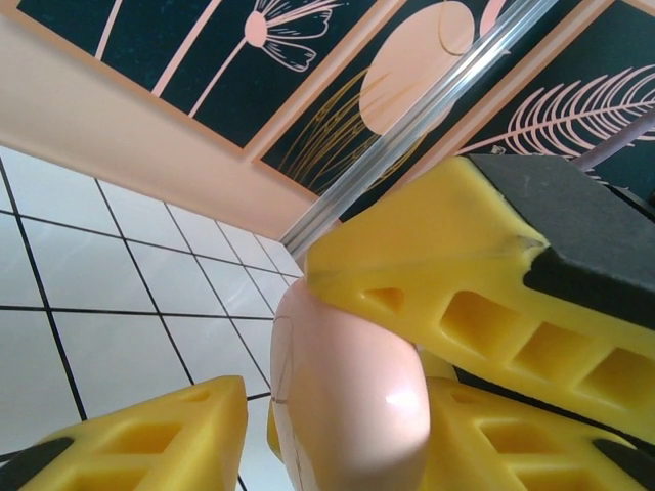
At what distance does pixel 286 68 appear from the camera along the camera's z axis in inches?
21.53

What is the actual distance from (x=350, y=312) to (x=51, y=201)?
408 millimetres

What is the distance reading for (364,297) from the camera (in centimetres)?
6.7

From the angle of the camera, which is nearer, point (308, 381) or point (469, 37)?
point (308, 381)

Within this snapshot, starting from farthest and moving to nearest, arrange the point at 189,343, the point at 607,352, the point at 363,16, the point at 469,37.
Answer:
the point at 469,37 > the point at 363,16 > the point at 189,343 > the point at 607,352

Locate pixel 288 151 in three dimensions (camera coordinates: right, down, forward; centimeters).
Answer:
(-6.2, -16.0, 67.5)

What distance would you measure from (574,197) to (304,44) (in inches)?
21.15

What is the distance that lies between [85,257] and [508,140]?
2.238 ft

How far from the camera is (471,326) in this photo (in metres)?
0.068

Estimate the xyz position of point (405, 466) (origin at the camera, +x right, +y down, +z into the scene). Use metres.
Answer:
(0.012, 0.034, 0.062)

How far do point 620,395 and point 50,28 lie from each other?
1.579ft

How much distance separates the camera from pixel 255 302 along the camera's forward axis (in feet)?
1.769

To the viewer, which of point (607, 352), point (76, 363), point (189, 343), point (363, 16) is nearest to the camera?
point (607, 352)

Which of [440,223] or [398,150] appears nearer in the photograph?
[440,223]

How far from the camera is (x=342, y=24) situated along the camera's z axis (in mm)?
548

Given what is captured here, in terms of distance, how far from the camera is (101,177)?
0.507 m

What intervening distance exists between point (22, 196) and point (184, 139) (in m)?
0.225

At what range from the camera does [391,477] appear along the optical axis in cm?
6.1

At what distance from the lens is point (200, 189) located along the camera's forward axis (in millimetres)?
622

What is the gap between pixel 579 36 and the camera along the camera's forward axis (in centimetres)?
69.7

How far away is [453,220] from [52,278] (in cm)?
34.1

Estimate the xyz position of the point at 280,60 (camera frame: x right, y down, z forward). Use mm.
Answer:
(-59, -248, 534)

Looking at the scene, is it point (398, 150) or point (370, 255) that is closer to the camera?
point (370, 255)
